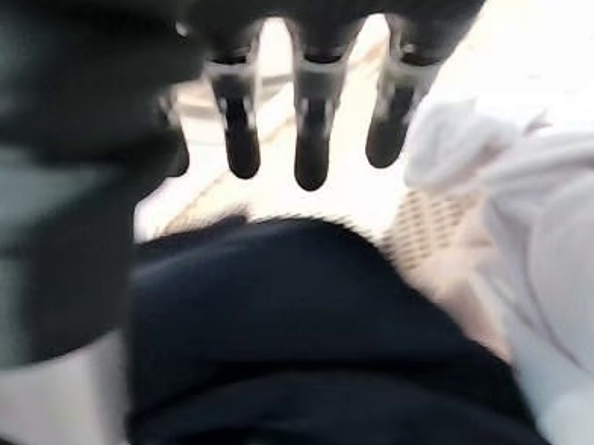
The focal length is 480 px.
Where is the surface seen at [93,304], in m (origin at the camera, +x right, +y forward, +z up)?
(-0.032, 0.072, -0.013)

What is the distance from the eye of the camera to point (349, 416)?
15.5 centimetres

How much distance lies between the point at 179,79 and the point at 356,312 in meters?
0.122

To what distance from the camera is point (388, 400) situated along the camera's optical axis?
0.518 feet

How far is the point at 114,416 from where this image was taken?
0.286 ft

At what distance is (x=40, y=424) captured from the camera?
0.077 m

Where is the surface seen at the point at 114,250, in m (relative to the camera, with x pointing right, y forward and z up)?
(-0.027, 0.069, -0.004)

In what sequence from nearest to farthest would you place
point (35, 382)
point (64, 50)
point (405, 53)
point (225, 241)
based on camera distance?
1. point (64, 50)
2. point (35, 382)
3. point (405, 53)
4. point (225, 241)

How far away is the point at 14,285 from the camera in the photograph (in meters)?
0.062

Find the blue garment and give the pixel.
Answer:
(290, 364)

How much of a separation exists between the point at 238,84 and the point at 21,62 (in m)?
0.097

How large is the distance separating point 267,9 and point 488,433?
0.155m

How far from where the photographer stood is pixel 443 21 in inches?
3.36

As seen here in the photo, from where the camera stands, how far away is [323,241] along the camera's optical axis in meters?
0.173

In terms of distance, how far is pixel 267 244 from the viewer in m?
0.165

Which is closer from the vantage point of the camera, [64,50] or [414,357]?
[64,50]

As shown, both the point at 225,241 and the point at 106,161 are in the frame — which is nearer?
the point at 106,161
